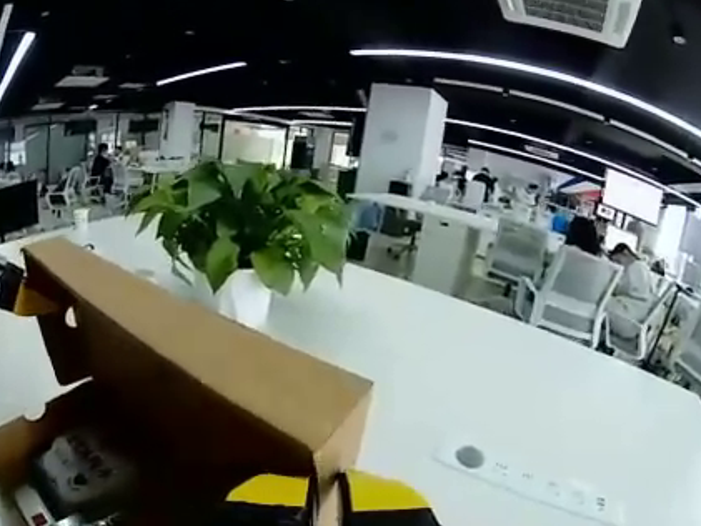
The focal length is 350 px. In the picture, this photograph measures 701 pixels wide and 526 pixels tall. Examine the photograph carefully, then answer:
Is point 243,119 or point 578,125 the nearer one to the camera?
point 578,125

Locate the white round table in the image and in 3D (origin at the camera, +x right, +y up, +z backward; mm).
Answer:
[508,377], at (304, -207, -594)

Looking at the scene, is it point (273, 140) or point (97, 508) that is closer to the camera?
point (97, 508)

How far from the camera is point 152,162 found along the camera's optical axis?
15.615ft

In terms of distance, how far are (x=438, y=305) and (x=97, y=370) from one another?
796 mm

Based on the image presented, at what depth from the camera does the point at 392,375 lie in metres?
0.55

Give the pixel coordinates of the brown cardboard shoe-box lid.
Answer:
[198, 363]

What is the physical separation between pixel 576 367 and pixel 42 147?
693.6 centimetres

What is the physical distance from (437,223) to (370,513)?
10.162ft

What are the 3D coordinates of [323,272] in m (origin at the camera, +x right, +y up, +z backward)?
(-0.075, -0.026, -0.998)

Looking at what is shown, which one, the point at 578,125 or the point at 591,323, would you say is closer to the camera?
the point at 591,323

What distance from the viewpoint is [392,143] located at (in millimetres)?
5228

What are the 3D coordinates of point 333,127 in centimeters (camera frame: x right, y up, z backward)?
(-25.4, 234.1, -572.7)

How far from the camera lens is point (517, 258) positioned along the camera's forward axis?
2.78 meters

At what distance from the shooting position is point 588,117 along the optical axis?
4027 mm

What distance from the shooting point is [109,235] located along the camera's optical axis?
3.560 feet

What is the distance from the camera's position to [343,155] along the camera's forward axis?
5800mm

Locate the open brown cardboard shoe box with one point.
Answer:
(25,451)

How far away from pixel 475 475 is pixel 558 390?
1.087 ft

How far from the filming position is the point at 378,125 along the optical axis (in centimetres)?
525.2
